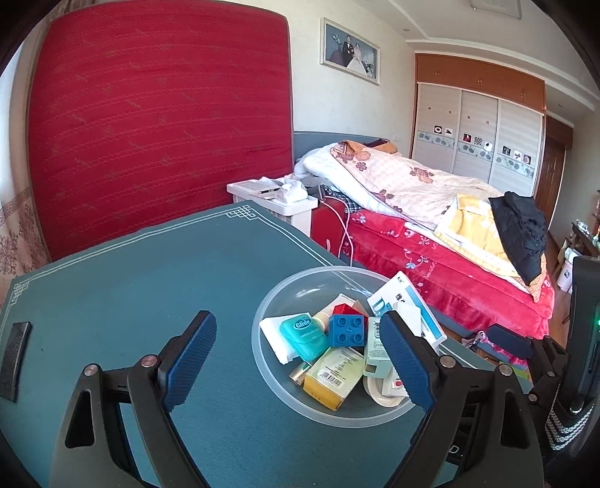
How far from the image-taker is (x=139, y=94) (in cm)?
74.6

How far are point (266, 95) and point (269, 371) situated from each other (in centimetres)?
157.9

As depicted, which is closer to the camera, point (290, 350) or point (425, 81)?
point (290, 350)

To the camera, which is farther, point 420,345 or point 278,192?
point 278,192

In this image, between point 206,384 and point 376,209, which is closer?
point 206,384

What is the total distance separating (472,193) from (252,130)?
150.2 centimetres

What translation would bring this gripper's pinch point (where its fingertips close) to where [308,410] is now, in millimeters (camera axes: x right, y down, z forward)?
(12, 106, 40)

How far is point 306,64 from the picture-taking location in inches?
62.44

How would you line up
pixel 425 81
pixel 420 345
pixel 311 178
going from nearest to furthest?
pixel 420 345 → pixel 311 178 → pixel 425 81

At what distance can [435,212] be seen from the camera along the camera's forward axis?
3.724 ft

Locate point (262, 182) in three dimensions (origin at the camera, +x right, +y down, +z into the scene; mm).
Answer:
(-192, -399, 1277)

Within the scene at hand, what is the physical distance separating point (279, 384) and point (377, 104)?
3221 mm

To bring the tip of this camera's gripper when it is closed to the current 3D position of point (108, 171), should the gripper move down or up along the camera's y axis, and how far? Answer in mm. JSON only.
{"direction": "up", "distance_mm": 424}

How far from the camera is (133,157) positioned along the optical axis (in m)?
0.870

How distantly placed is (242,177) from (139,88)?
0.851m

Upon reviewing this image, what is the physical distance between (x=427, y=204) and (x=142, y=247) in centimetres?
137.8

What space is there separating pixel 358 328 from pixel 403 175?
1.483m

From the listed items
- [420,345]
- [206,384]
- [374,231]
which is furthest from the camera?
[374,231]

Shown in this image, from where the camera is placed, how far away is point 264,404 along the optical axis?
0.199 m

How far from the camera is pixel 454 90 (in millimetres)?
2419

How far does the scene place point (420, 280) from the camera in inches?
44.94

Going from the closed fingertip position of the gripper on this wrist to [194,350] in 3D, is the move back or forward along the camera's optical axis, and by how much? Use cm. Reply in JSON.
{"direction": "back", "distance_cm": 4.7}

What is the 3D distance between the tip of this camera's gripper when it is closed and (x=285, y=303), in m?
0.165

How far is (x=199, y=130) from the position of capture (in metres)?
1.070

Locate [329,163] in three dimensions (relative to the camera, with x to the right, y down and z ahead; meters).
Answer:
(0.230, -0.613, 1.505)

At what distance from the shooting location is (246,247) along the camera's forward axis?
44.5 centimetres

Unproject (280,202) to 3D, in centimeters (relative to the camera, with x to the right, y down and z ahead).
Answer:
(-6.5, -21.3, 98.1)
